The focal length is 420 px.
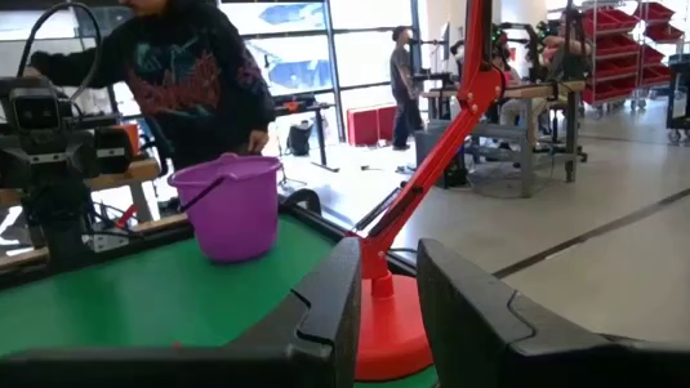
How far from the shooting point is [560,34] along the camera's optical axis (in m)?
3.496

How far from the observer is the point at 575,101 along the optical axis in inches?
134.48

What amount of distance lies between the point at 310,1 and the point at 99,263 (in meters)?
5.307

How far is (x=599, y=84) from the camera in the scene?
13.163ft

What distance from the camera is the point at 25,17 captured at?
4.484m

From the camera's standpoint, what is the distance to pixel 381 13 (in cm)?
552.2

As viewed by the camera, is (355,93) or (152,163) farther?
(355,93)

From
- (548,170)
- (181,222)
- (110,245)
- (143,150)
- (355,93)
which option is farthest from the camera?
(355,93)

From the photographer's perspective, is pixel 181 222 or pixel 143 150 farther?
pixel 143 150

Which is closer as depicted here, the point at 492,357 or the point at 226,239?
the point at 492,357

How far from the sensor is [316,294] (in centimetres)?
7.4

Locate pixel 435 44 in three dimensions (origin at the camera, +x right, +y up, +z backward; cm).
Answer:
(101.6, 168.1, -467.0)

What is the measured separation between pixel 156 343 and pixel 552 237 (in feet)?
8.428

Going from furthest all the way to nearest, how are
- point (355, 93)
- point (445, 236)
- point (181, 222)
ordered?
point (355, 93) → point (445, 236) → point (181, 222)

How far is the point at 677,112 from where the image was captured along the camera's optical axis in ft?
14.886

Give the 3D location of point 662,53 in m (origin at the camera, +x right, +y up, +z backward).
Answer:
(3.357, 1.487, -4.276)

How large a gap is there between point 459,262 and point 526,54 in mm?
4113

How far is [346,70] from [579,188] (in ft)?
10.822

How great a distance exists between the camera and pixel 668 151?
4.059m

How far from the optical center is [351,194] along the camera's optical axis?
3906 millimetres

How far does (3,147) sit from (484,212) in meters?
3.026

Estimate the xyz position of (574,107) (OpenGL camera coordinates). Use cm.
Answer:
(192.0, 72.2, -342.3)

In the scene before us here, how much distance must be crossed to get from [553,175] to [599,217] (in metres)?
1.033
